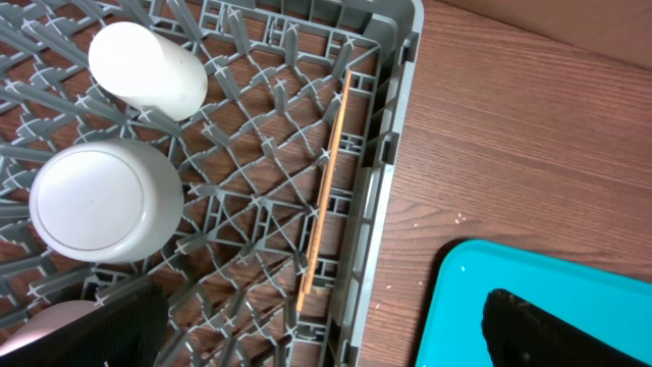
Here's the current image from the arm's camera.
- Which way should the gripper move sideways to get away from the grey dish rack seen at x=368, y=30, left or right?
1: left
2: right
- 1
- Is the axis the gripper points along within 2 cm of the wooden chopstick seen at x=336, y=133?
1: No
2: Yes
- 1
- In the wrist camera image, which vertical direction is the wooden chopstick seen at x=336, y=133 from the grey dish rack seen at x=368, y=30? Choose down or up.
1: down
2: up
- 1
